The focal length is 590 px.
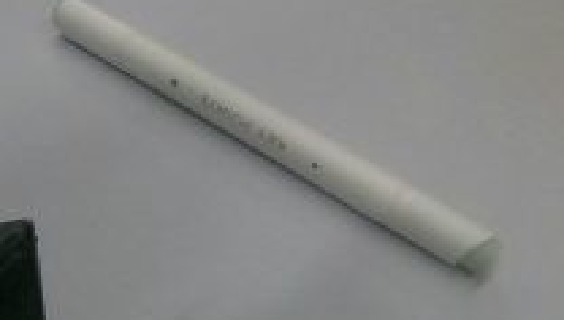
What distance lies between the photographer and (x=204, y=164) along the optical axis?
0.536 ft

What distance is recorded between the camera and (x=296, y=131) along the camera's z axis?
0.16 m

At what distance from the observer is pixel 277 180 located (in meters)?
0.16

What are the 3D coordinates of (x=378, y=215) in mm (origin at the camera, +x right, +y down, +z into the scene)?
(25, 15, 154)

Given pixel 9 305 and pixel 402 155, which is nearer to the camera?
pixel 9 305

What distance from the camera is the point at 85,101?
171mm

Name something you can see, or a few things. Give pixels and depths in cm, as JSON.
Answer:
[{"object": "white pen", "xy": [272, 139], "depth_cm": 16.1}]

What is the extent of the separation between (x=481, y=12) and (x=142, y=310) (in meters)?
0.17

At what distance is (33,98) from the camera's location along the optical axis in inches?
6.64

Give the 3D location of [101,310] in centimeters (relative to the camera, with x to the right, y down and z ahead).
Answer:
(-4.2, 3.5, 13.1)

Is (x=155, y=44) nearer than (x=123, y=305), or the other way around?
(x=123, y=305)

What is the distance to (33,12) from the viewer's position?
192mm

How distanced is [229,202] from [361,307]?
44 millimetres

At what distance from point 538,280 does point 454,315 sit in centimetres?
2.8

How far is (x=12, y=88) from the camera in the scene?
0.558 feet

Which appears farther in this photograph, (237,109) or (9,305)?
(237,109)

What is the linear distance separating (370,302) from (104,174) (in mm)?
77

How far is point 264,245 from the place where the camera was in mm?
150
